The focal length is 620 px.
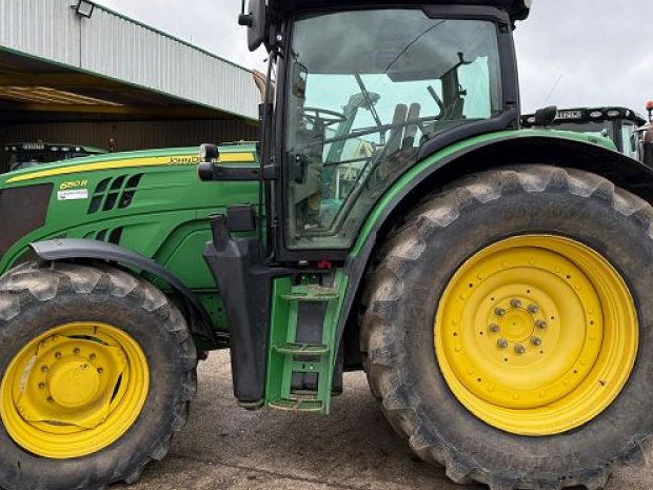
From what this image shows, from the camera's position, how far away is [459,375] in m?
2.87

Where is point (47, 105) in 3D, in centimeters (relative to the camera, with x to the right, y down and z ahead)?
(-828, -413, 1826)

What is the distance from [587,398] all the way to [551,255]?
671 mm

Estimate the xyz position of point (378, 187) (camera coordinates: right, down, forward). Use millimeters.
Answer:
(245, -273, 2949)

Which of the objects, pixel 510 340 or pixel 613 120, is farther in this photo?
pixel 613 120

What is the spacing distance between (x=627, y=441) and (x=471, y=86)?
174 centimetres

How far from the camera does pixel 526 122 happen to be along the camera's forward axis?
7336 millimetres

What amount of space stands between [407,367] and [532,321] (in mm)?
700

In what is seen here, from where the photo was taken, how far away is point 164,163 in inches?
133

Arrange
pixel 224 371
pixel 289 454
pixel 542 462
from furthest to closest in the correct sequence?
1. pixel 224 371
2. pixel 289 454
3. pixel 542 462

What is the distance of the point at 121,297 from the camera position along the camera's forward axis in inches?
109

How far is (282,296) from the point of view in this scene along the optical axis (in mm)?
2922

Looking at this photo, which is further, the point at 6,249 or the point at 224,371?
the point at 224,371

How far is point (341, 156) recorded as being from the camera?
9.78 feet

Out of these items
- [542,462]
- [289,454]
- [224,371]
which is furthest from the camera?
[224,371]

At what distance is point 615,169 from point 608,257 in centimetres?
55

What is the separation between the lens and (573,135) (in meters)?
2.96

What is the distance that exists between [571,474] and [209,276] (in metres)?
2.00

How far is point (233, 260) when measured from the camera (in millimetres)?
2928

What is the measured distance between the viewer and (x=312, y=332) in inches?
114

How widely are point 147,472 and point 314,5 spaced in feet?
7.67

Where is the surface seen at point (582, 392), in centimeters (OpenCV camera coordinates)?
(118, 68, 292)

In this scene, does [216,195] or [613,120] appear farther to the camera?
[613,120]
